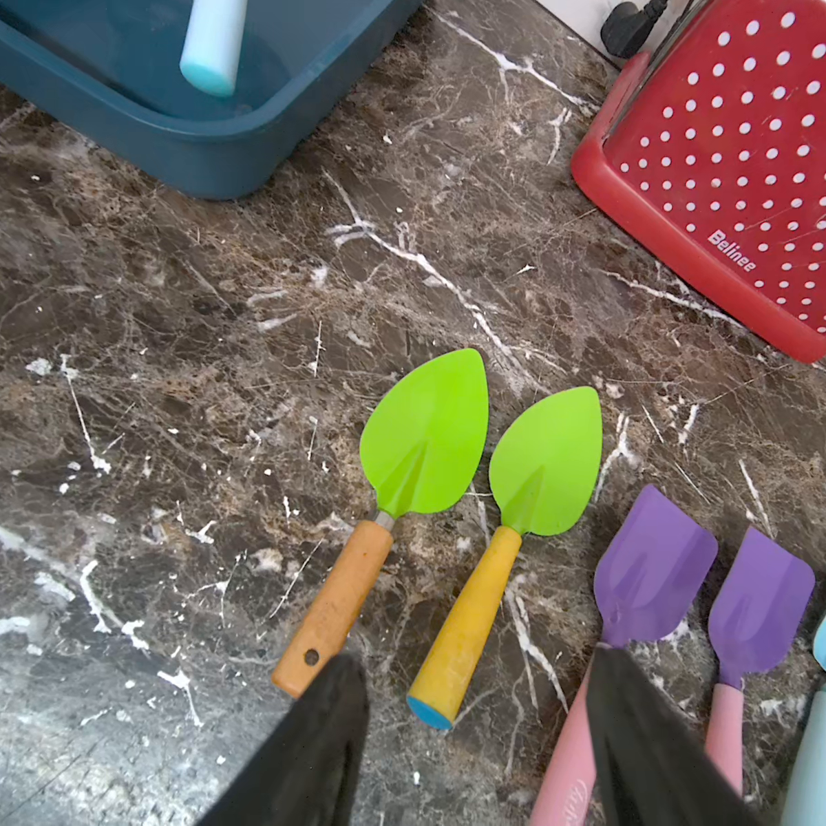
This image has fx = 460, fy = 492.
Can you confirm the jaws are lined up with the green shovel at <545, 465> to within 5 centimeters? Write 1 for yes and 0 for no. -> 0
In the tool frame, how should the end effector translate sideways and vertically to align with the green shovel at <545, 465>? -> 4 centimeters right, 8 centimeters down.
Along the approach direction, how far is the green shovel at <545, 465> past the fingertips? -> ~20 centimeters.
